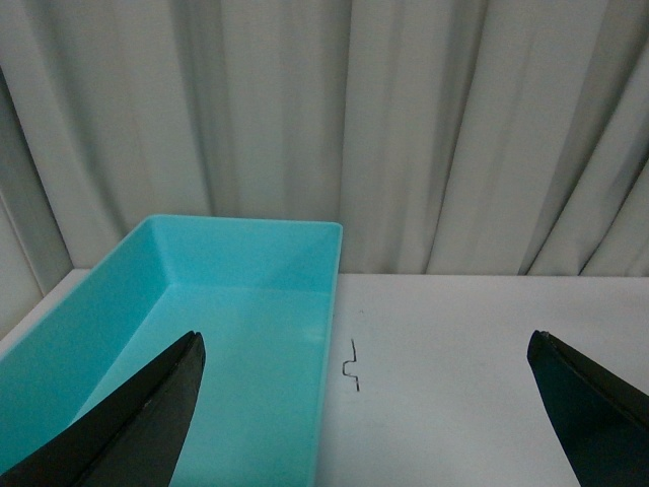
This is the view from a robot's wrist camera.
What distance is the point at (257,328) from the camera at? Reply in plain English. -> The range from the camera to the point at (257,328) is 19 in.
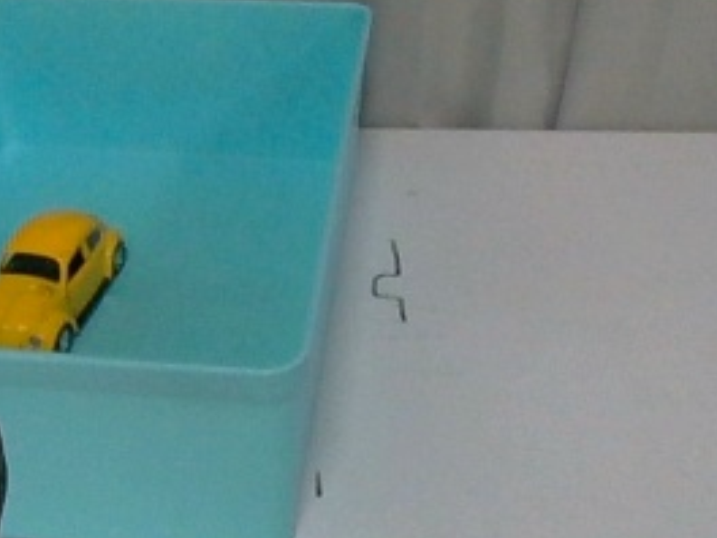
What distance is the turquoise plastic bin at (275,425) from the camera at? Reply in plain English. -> The range from the camera to the turquoise plastic bin at (275,425) is 14 in.
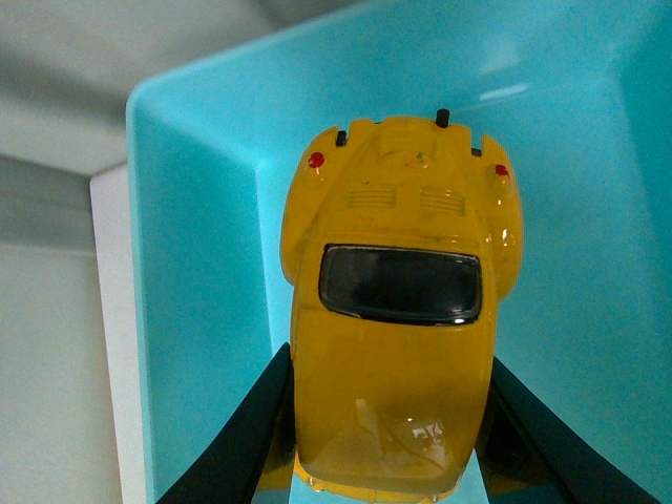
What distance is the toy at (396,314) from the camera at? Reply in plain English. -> The range from the camera to the toy at (396,314) is 3 in.
